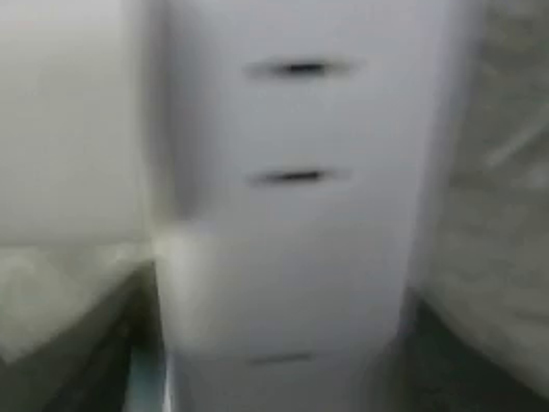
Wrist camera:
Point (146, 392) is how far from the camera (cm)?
The range from the camera to point (146, 392) is 11.7 centimeters.

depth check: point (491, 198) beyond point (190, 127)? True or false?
True

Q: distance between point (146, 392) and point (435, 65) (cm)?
The 3D distance between point (146, 392) and point (435, 65) comes to 6.4 centimeters.

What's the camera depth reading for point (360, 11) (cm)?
The distance between the camera and point (360, 11) comes out to 7.4 centimeters.

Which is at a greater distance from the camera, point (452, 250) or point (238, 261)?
As for point (452, 250) and point (238, 261), the farther away is point (452, 250).

